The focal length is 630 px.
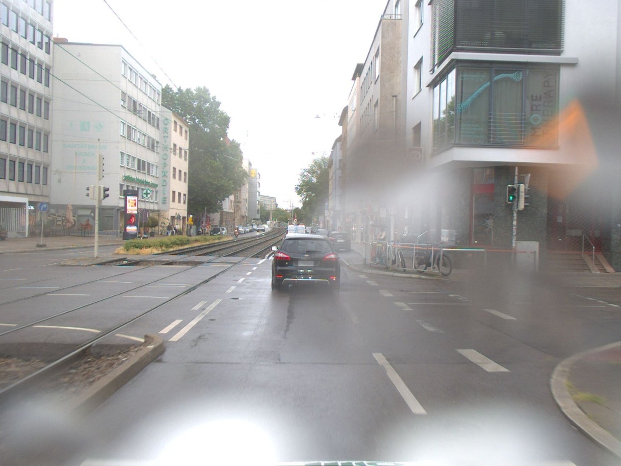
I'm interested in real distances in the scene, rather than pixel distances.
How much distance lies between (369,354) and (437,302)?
6429mm

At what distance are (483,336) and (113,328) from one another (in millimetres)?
5831

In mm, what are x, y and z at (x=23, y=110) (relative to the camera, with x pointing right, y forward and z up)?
(-30953, 68059, 12530)

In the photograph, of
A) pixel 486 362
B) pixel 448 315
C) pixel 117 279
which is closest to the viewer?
pixel 486 362

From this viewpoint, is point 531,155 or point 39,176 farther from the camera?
point 39,176

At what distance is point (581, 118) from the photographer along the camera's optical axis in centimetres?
2223

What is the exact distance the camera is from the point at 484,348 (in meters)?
8.70

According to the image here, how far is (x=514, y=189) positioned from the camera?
73.5 ft

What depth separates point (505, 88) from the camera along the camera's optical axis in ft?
73.3

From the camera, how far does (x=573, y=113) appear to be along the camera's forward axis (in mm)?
22193

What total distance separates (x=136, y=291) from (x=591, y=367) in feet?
38.5

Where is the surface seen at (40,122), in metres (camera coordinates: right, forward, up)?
(-27.77, 65.01, 10.79)

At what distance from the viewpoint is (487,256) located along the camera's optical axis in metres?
23.5

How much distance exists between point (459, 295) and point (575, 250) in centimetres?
996

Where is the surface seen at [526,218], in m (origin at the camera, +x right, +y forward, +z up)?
(7.99, 23.04, 0.51)

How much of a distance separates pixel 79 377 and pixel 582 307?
10896 mm

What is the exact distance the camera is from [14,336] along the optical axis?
9.06 m

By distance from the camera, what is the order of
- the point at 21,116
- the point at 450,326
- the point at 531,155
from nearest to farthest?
the point at 450,326, the point at 531,155, the point at 21,116

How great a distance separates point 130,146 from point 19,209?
20.0m

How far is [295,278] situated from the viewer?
15.3 metres

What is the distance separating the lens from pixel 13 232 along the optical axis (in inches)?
2171

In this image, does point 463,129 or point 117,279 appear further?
point 463,129

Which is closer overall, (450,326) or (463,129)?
(450,326)
